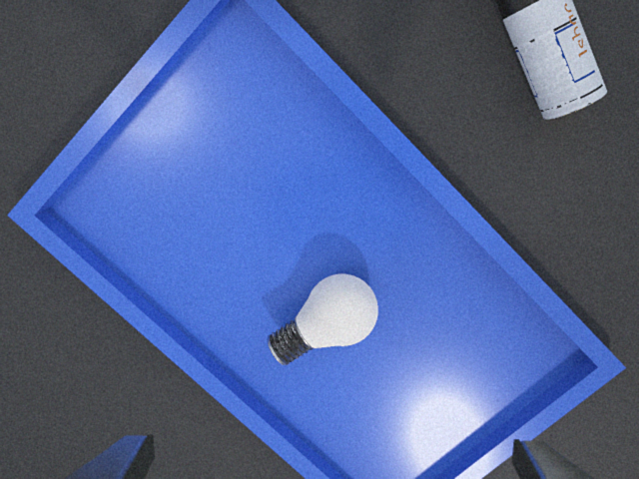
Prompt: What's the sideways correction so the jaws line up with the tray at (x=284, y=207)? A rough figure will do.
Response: The side-to-side move that centers the gripper on the tray at (x=284, y=207) is 0.02 meters left.

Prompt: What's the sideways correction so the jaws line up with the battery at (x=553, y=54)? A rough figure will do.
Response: The side-to-side move that centers the gripper on the battery at (x=553, y=54) is 0.07 meters right.

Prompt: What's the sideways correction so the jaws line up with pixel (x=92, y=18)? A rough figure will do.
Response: The side-to-side move that centers the gripper on pixel (x=92, y=18) is 0.09 meters left.

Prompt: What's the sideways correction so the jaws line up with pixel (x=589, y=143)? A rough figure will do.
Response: The side-to-side move that centers the gripper on pixel (x=589, y=143) is 0.09 meters right.

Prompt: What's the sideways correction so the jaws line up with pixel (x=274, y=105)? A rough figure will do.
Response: The side-to-side move that centers the gripper on pixel (x=274, y=105) is 0.02 meters left.

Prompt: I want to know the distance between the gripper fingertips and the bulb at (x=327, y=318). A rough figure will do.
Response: The bulb at (x=327, y=318) sits 0.08 meters from the gripper's fingertips.

